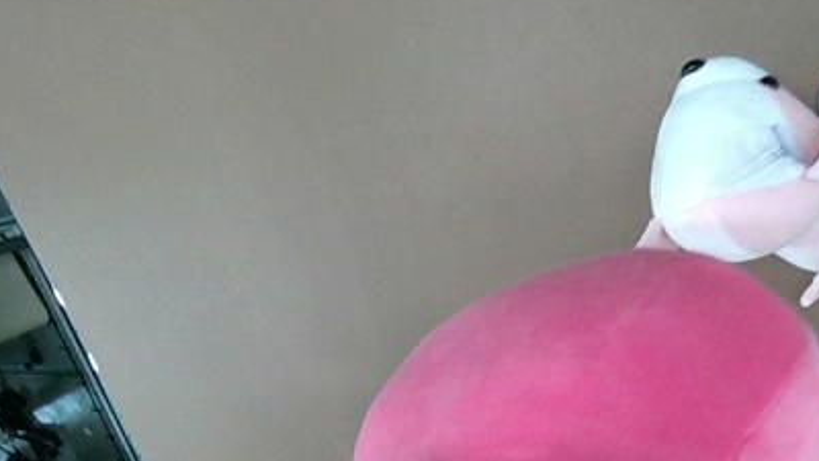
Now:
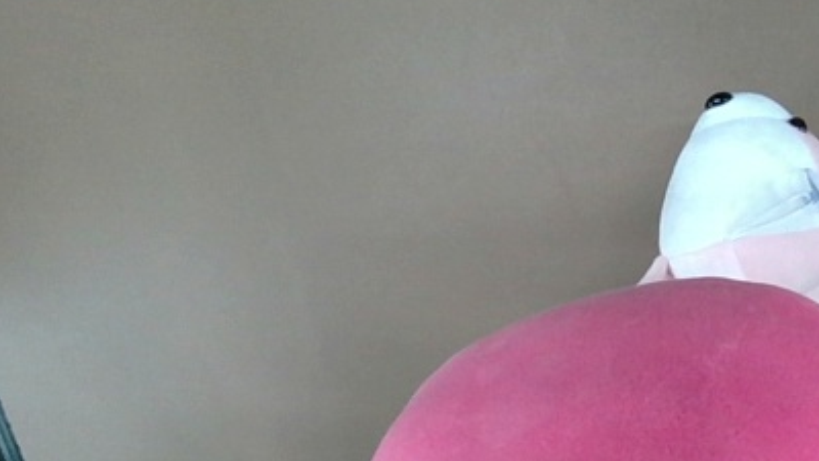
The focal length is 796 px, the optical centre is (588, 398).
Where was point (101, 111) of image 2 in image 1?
[165, 124]
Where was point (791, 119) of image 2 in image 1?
[762, 78]
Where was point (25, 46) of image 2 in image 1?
[95, 71]
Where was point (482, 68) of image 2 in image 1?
[493, 50]
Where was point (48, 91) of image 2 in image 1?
[118, 110]
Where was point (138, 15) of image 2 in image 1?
[187, 32]
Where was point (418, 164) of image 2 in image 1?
[446, 147]
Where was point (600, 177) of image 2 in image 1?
[612, 143]
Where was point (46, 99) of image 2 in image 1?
[117, 117]
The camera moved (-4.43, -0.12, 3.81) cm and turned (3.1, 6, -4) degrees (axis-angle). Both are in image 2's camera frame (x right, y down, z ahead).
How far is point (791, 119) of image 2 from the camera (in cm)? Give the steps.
Same point in image 1: (762, 78)
Lens distortion: small
With the camera's turn undone = (762, 78) rotated by (-3.1, -6, 4) degrees = (693, 142)
Disparity in x = 693 − 791 = -98 px
Pixels from centre = 693 − 588 = 105 px
Depth = (focal length × move right − pixels from centre × move ahead) / disparity = (796 × (-4.43) − 105 × 3.81) / (-98) = (-3526.28 − 400.05) / (-98) = -3926.33 / (-98) = 40.1 cm
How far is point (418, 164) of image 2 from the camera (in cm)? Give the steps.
Same point in image 1: (446, 147)
Lens distortion: small
With the camera's turn undone = (446, 147) rotated by (-3.1, -6, 4) degrees = (378, 176)
Disparity in x = 378 − 418 = -40 px
Pixels from centre = 378 − 588 = -210 px
Depth = (focal length × move right − pixels from centre × move ahead) / disparity = (796 × (-4.43) − (-210) × 3.81) / (-40) = (-3526.28 − (-800.1)) / (-40) = -2726.18 / (-40) = 68.2 cm
